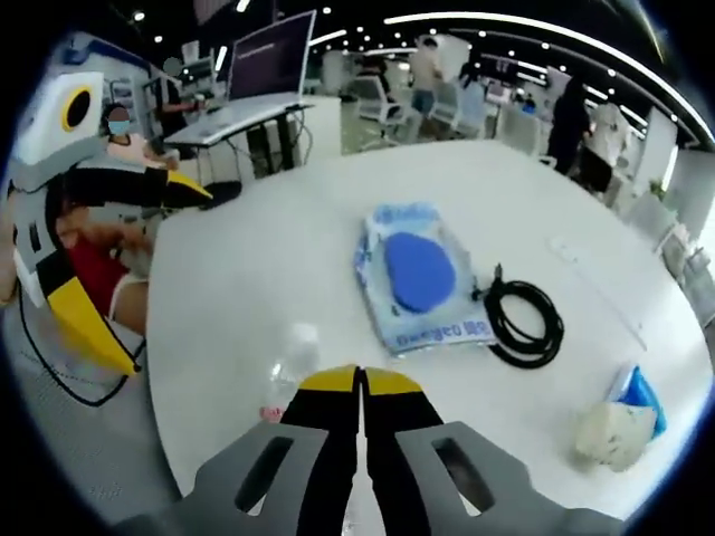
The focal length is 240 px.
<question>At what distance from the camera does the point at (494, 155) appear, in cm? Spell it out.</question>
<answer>sixty-two centimetres</answer>
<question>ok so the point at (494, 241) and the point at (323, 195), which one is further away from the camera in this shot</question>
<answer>the point at (323, 195)</answer>
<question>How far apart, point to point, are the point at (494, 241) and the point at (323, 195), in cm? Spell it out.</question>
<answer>twenty-eight centimetres</answer>
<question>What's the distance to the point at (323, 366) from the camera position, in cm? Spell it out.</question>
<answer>nineteen centimetres</answer>
